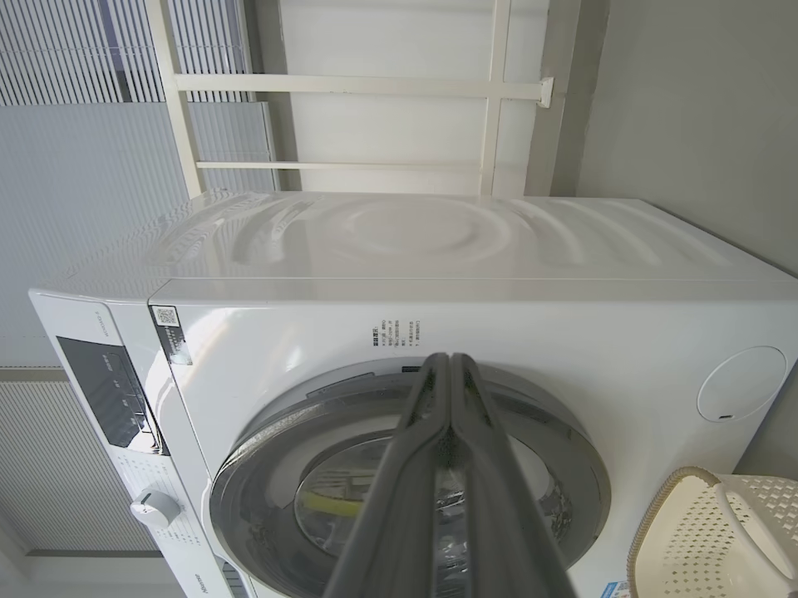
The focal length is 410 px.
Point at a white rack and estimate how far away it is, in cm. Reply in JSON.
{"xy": [495, 88], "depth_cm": 100.1}
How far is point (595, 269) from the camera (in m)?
0.424
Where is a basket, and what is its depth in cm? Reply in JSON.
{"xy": [761, 534], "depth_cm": 35.0}
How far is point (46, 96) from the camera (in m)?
1.014
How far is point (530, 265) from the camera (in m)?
0.428
